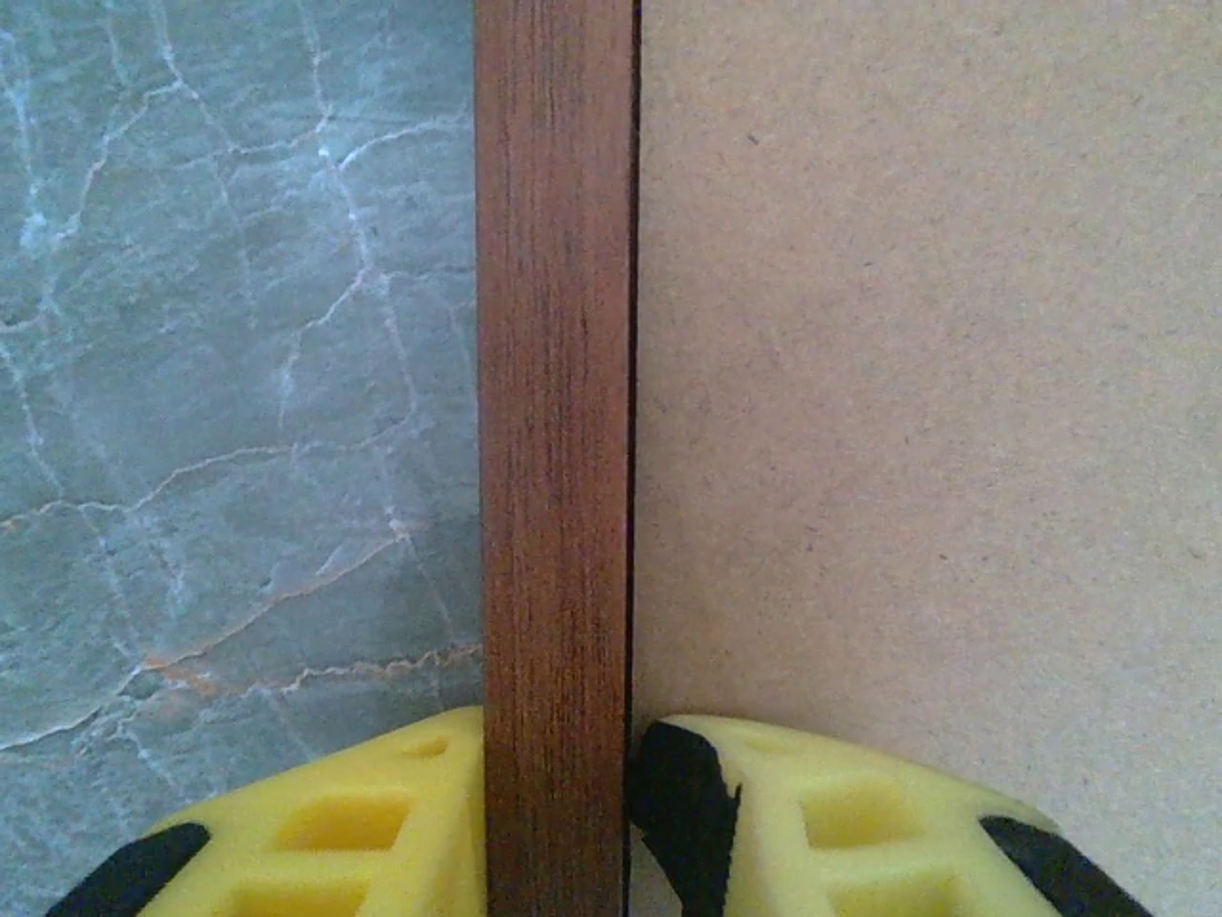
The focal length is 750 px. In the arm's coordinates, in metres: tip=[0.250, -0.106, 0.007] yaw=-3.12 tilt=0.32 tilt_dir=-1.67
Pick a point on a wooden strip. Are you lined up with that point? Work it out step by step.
Wooden strip: at (554, 58)
Where the gripper would land: (611, 738)
Gap right in the picture ≈ -0.004 m
Gap up in the picture ≈ 0.075 m
Picture right, in the arm's axes = (cos(yaw), sin(yaw)) = (cos(-3.12), sin(-3.12)) = (-1.000, -0.022)
Picture up, in the arm's axes = (-sin(yaw), cos(yaw)) = (0.022, -1.000)
Move = gap right × picture right + gap up × picture up = -0.004 × (-1.000, -0.022) + 0.075 × (0.022, -1.000) = (0.006, -0.075) m
Target = tip + move = (0.250, -0.106) + (0.006, -0.075) = (0.256, -0.181) m
Distance to move = √(0.006² + (-0.075)²) = 0.075 m
Lined up (within 0.02 m)? 0.075 ≥ 0.02, so no
